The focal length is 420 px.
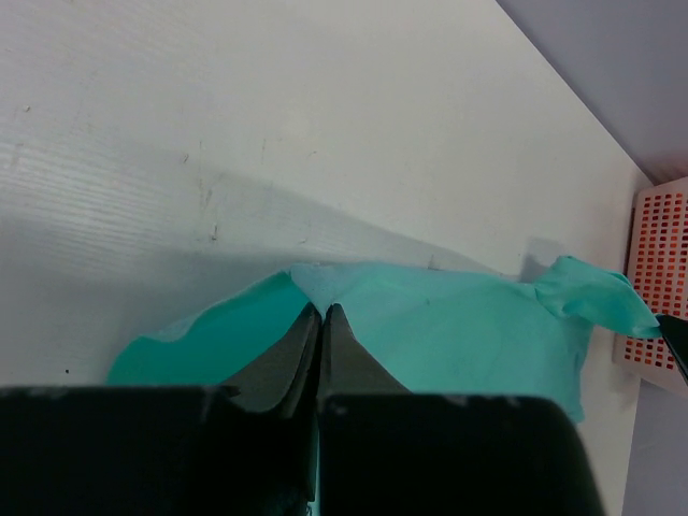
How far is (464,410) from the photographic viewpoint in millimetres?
32

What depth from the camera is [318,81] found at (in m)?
0.273

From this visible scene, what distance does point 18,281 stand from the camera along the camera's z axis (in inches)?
7.18

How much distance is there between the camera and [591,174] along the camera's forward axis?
0.546 m

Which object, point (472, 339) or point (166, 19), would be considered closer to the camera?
point (166, 19)

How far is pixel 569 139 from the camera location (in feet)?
1.641

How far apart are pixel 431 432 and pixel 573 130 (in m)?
0.576

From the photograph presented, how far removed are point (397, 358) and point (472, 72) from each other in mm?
259

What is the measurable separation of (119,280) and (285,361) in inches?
6.02

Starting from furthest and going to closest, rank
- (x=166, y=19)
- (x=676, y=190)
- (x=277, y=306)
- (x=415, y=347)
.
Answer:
1. (x=676, y=190)
2. (x=415, y=347)
3. (x=277, y=306)
4. (x=166, y=19)

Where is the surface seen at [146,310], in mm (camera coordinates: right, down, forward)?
(-100, 24, 216)

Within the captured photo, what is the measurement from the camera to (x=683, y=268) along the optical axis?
57.4cm

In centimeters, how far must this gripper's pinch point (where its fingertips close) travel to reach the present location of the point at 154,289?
11.5

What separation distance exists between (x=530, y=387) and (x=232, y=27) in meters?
0.452

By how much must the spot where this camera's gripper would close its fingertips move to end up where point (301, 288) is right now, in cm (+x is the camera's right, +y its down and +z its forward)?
(-2.0, -0.1, 11.7)

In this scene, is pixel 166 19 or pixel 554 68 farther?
pixel 554 68

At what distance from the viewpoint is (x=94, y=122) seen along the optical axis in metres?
0.196

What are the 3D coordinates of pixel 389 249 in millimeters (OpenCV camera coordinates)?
(37, -10, 323)

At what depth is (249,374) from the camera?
84 millimetres

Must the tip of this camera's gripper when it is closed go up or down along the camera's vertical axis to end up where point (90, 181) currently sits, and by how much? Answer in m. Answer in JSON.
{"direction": "up", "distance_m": 0.056}

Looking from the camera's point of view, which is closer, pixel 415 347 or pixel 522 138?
pixel 415 347

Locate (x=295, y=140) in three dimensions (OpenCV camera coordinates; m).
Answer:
(-0.029, -0.077, 0.265)

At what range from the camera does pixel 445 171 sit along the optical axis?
0.359 metres

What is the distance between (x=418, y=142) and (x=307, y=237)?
0.129 meters

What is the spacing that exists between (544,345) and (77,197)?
0.478 meters

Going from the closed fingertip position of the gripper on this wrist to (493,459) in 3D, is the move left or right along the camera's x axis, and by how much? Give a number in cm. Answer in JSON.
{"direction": "right", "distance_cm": 1.6}

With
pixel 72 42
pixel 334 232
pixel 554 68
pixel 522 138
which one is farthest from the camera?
pixel 554 68
